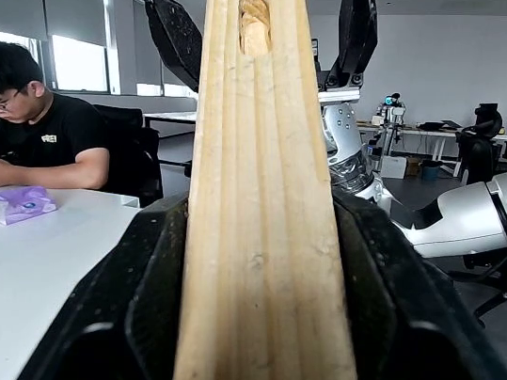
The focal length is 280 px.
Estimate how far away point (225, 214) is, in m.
0.070
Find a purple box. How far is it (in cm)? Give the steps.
Position in the image: (20, 205)
Edge pixels: (15, 188), (25, 219)
Span in pixels = sqrt((25 - 15)^2 + (219 - 188)^2) = 33 px
Actual span ≈ 8.6 cm
Distance from the camera = focal length * actual span / span in pixels = 280 * 8.6 / 33 = 73.0 cm
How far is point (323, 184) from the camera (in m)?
0.071
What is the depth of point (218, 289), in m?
0.065
